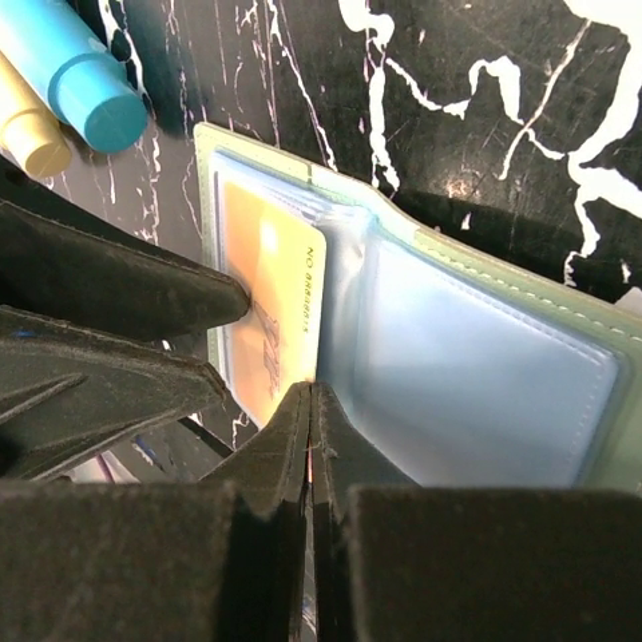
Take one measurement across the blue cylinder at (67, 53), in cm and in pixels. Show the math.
Physical size ≈ 2.9 cm
Endpoints: (31, 85), (91, 33)
Apparent size = √((91 - 31)² + (85 - 33)²) = 79 px
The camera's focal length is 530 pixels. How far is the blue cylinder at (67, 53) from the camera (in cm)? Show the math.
Distance = focal length × physical size / apparent size = 530 × 2.9 / 79 = 19.5 cm
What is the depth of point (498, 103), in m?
0.097
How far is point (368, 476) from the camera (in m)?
0.082
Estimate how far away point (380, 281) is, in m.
0.127
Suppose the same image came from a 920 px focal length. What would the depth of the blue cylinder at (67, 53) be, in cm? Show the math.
Distance = focal length × physical size / apparent size = 920 × 2.9 / 79 = 33.8 cm
